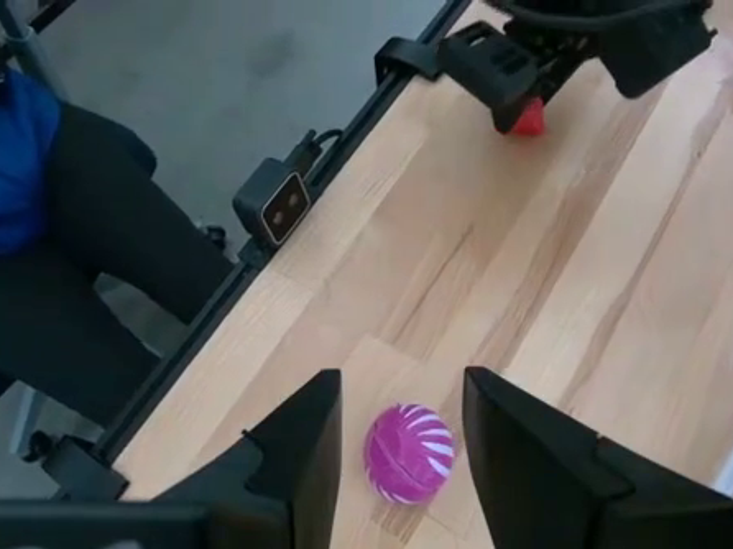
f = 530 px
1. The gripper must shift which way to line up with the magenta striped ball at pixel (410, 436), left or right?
Right
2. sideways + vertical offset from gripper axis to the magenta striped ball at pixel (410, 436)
Right by 2.4 centimeters, down by 11.8 centimeters
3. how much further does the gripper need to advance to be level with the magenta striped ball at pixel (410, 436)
15.0 centimeters
